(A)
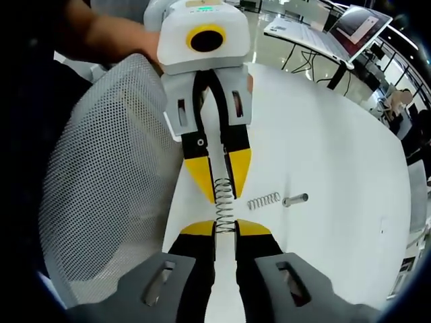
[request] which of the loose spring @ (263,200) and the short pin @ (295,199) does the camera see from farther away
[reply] The loose spring
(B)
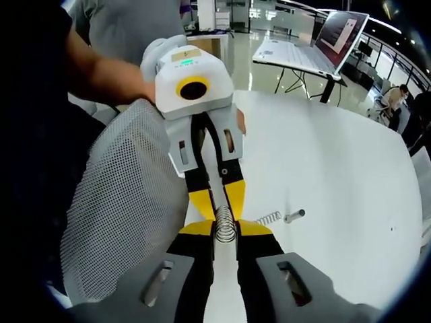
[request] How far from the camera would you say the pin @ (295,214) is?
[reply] Approximately 0.184 m
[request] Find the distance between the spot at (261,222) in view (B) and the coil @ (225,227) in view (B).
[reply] Approximately 0.144 m
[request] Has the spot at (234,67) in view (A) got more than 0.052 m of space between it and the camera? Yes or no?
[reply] Yes
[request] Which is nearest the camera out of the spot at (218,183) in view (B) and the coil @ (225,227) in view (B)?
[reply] The coil @ (225,227) in view (B)
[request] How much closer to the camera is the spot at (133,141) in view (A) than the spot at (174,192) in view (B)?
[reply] 0.093 m
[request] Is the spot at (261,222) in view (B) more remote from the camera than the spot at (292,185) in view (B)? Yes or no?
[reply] No
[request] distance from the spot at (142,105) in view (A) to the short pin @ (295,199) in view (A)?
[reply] Approximately 0.255 m
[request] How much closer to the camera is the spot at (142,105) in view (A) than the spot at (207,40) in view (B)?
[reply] 1.241 m
